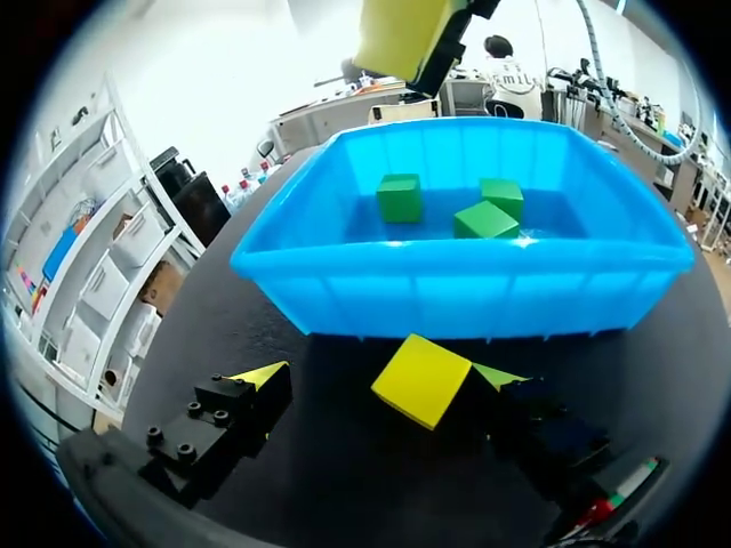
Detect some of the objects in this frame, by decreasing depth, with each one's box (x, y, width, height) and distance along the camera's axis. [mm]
1. chair: [257, 139, 19, 27], 1671 mm
2. plastic bottle: [222, 185, 21, 30], 1334 mm
3. chair: [368, 99, 73, 25], 1228 mm
4. chair: [483, 86, 60, 34], 1139 mm
5. black coffee machine: [151, 146, 80, 101], 1065 mm
6. green cube: [377, 175, 46, 48], 174 mm
7. green cube: [480, 178, 43, 45], 139 mm
8. green cube: [453, 201, 67, 38], 127 mm
9. blue plastic bin: [231, 118, 463, 221], 104 mm
10. yellow cube: [371, 335, 101, 94], 87 mm

